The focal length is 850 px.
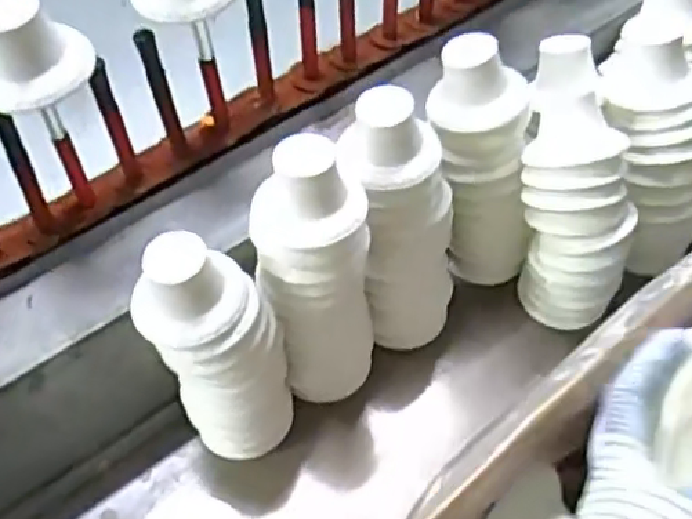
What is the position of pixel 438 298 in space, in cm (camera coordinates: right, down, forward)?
(9.7, 4.1, 88.8)

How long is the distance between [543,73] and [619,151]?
0.143m

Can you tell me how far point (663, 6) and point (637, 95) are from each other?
16.0cm

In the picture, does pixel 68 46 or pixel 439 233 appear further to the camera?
pixel 439 233

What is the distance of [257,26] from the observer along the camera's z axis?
819 mm

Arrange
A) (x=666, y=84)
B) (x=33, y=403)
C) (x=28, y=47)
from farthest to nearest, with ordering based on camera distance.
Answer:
(x=666, y=84) > (x=33, y=403) > (x=28, y=47)

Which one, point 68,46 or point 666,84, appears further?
point 666,84

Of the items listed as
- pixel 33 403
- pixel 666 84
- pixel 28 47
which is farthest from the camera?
pixel 666 84

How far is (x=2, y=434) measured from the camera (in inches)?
29.40

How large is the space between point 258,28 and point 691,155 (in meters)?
0.441

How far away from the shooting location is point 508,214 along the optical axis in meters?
0.879

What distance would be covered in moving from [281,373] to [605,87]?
434 millimetres

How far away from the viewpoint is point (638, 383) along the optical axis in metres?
0.404

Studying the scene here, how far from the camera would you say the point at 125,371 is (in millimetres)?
805

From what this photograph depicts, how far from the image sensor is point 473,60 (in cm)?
79.1

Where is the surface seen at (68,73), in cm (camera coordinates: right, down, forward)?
(-21.8, -14.6, 66.4)

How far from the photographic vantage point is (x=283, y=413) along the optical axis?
0.848 m

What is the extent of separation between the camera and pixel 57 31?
0.649 meters

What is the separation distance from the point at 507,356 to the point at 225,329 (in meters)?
0.376

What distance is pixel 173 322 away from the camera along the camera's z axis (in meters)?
0.702

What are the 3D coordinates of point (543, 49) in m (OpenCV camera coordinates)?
(0.207, -0.221, 0.890)

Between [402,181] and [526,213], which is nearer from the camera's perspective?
[402,181]

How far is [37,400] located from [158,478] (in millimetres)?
156
